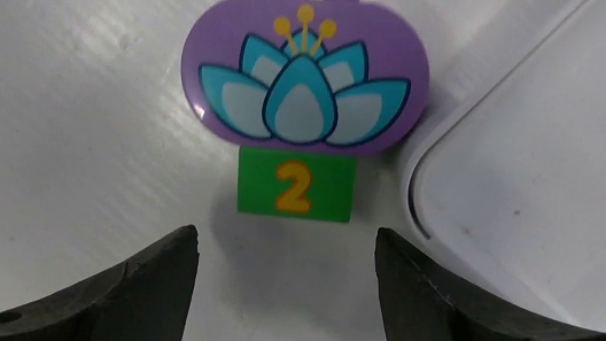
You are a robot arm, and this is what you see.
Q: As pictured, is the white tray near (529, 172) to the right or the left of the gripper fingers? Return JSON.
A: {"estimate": "right"}
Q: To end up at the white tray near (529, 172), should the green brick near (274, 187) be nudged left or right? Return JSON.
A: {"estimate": "right"}
